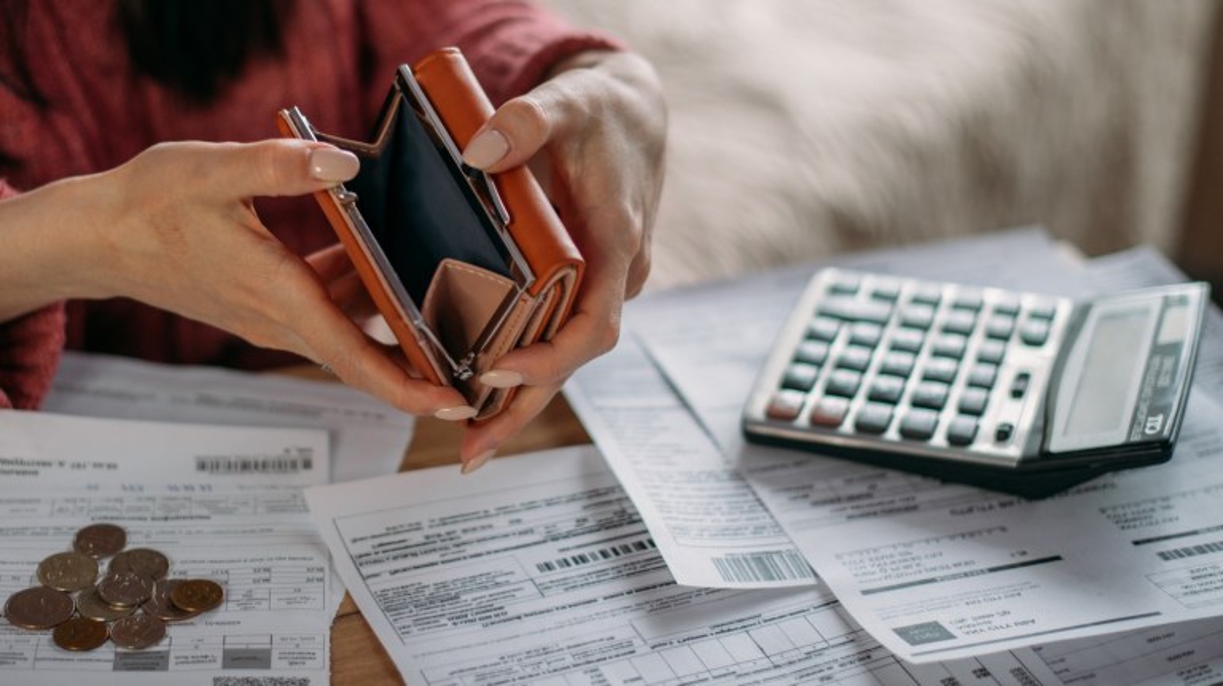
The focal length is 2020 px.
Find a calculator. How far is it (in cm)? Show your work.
Position in the image: (978, 378)
Edge pixels: (758, 378), (1188, 381)
Size in pixels = √((1188 − 758)² + (381 − 378)²) = 430 px
Physical size ≈ 17.4 cm
Distance from the camera = focal length × physical size / size in pixels = 2020 × 17.4 / 430 = 81.7 cm
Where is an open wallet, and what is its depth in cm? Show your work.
Position in the image: (448, 233)
Edge pixels: (397, 70), (511, 392)
Size in pixels = √((511 − 397)² + (392 − 70)²) = 342 px
Physical size ≈ 12.1 cm
Distance from the camera = focal length × physical size / size in pixels = 2020 × 12.1 / 342 = 71.5 cm
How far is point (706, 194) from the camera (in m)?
1.097
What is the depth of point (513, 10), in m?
0.944
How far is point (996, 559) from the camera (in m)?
0.757
